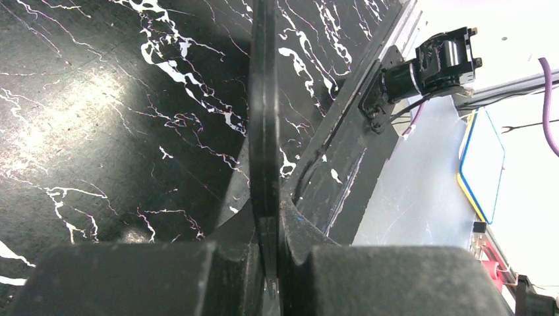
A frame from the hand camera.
farther of point (501, 207) and point (335, 155):
point (501, 207)
measured distance point (312, 127) to point (259, 43):
339 mm
d(point (87, 97), point (495, 296)):
283 mm
viewer distance to point (259, 43):
66 mm
point (381, 40) distance from point (335, 155):
284 mm
camera proximity point (495, 296) vs point (87, 97):
point (495, 296)
